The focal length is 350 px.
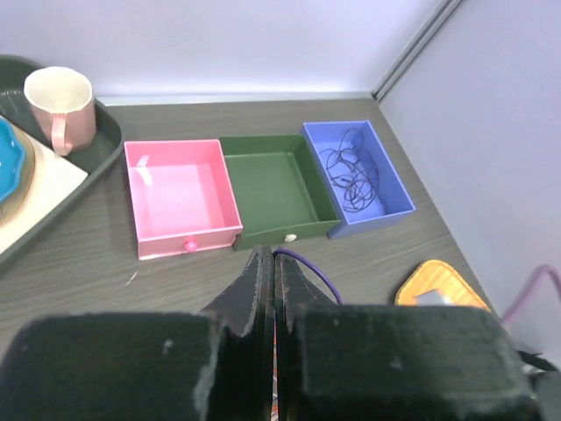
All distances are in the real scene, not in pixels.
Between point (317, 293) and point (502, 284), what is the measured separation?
2.702 feet

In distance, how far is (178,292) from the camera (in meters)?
0.516

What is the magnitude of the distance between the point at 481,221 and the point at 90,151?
79.9 cm

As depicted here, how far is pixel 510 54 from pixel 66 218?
2.773ft

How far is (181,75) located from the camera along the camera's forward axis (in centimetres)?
67.6

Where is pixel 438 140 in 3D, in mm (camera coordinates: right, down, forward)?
(382, -174, 831)

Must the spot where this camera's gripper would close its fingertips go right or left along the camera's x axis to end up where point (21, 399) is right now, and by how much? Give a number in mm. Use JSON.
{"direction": "left", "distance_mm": 19}

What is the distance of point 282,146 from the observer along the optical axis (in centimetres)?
69.5

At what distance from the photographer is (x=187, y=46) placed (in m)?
0.621

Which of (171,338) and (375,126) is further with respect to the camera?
(375,126)

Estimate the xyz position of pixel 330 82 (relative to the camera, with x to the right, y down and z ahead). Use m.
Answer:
(0.124, -0.326, 0.858)

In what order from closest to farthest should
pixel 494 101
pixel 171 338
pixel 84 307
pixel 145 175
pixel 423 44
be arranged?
pixel 171 338 < pixel 84 307 < pixel 145 175 < pixel 494 101 < pixel 423 44

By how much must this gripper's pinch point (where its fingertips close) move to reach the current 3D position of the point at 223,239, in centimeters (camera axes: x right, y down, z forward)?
(-8.8, 2.4, 39.4)

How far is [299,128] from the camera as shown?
2.520 ft

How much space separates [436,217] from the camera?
794 millimetres

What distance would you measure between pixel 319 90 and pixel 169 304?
63.2cm

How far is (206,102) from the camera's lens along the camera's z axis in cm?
71.4

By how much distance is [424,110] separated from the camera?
33.51 inches

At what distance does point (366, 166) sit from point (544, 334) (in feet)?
1.645

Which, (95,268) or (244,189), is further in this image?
(244,189)

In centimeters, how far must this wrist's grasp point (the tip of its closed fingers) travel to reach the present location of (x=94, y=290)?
42.7

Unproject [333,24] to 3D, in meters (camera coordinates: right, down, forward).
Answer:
(0.106, -0.383, 0.695)

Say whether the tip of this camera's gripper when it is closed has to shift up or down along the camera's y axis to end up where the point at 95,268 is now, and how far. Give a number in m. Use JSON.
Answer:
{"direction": "down", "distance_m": 0.063}

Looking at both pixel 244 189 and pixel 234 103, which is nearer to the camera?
pixel 244 189

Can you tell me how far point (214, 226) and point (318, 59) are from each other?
0.458 meters

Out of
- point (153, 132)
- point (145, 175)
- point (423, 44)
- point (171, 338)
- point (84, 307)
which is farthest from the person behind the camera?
point (423, 44)

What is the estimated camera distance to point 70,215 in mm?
512
